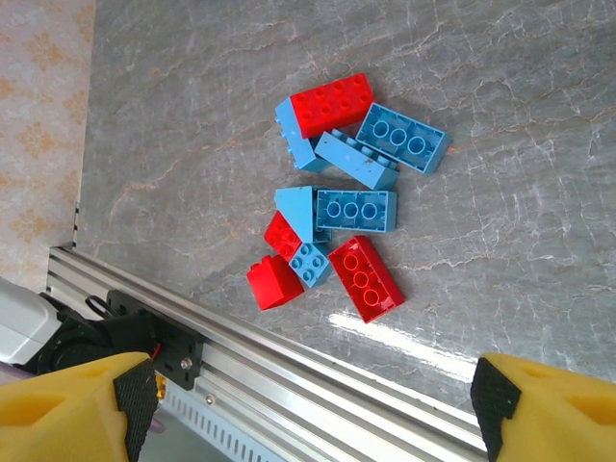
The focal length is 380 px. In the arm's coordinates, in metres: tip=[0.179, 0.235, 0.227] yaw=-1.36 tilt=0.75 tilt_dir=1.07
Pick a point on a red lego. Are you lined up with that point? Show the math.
Red lego: at (337, 105)
Spot straight below the gripper: (486, 279)
Error right in the image ~ -0.102 m
Error up in the image ~ 0.135 m
Image right, in the arm's axes = (cos(yaw), sin(yaw)) = (cos(-1.36), sin(-1.36)) = (0.209, -0.978)
Image up, in the arm's axes = (-sin(yaw), cos(yaw)) = (0.978, 0.209)
Move = error right * image right + error up * image up = -0.102 * (0.209, -0.978) + 0.135 * (0.978, 0.209) = (0.111, 0.128) m
Goal = tip + move = (0.179, 0.235) + (0.111, 0.128) = (0.290, 0.363) m
Distance to move = sqrt(0.111**2 + 0.128**2) = 0.169 m
Lined up (within 0.02 m)? 0.169 >= 0.02, so no
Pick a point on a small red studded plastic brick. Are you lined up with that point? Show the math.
Small red studded plastic brick: at (281, 236)
Spot straight below the gripper: (486, 279)
Error right in the image ~ -0.170 m
Error up in the image ~ 0.031 m
Image right, in the arm's axes = (cos(yaw), sin(yaw)) = (cos(-1.36), sin(-1.36)) = (0.209, -0.978)
Image up, in the arm's axes = (-sin(yaw), cos(yaw)) = (0.978, 0.209)
Move = error right * image right + error up * image up = -0.170 * (0.209, -0.978) + 0.031 * (0.978, 0.209) = (-0.005, 0.173) m
Goal = tip + move = (0.179, 0.235) + (-0.005, 0.173) = (0.174, 0.408) m
Distance to move = sqrt((-0.005)**2 + 0.173**2) = 0.173 m
Lined up (within 0.02 m)? 0.173 >= 0.02, so no
